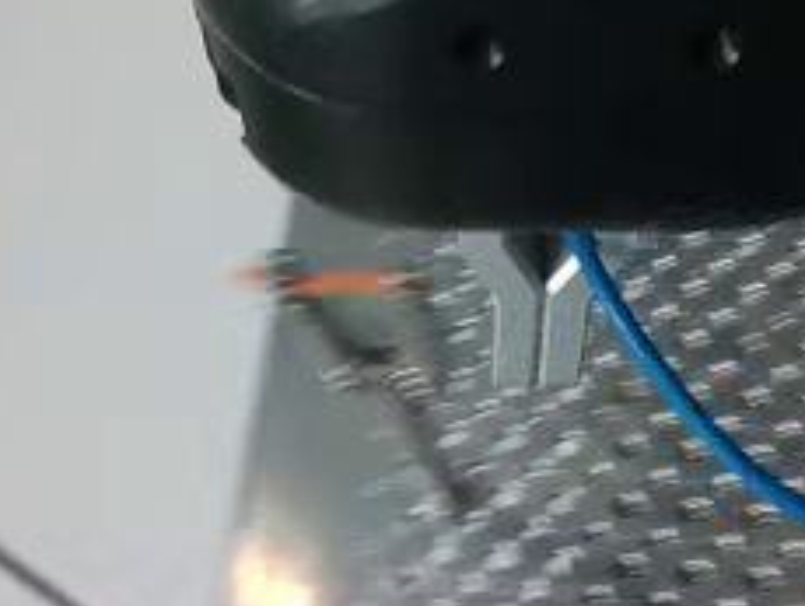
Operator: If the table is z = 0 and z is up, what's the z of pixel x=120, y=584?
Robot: 0.0 centimeters.
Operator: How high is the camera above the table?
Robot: 34.6 centimeters.
